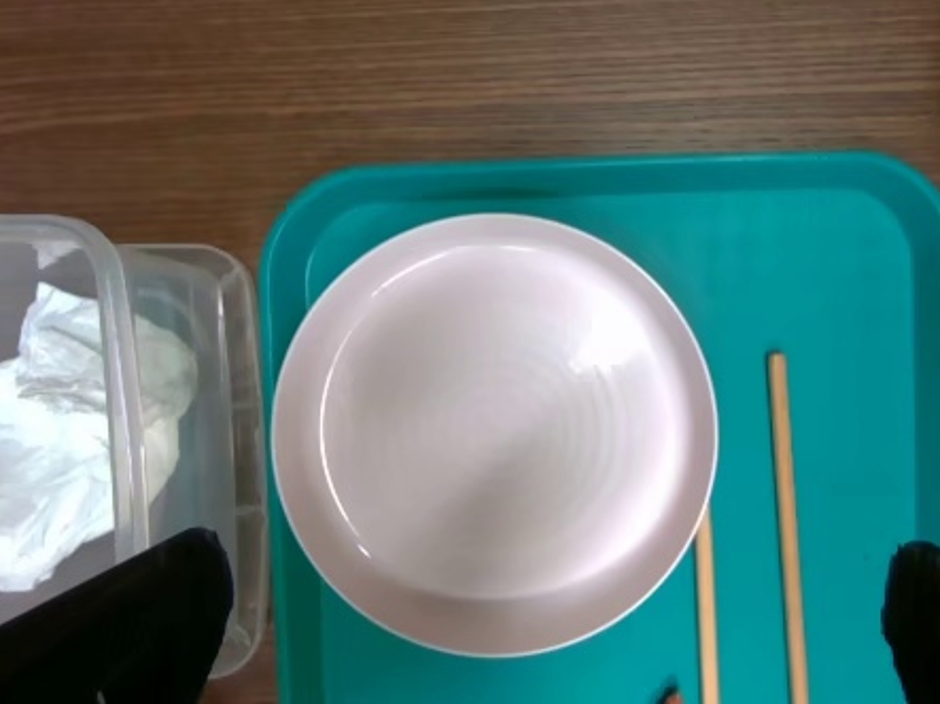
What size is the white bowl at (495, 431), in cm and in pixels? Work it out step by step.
Actual size ≈ 18.5 cm
Opposite edges: (272, 435), (716, 435)
Size in the image = 716 − 272 = 444 px
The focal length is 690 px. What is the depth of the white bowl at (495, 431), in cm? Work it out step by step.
Depth = focal length × actual size / size in the image = 690 × 18.5 / 444 = 28.8 cm
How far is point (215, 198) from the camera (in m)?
0.30
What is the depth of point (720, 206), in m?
0.31
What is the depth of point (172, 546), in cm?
8.4
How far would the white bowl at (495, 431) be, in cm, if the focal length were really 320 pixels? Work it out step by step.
Depth = focal length × actual size / size in the image = 320 × 18.5 / 444 = 13.3 cm
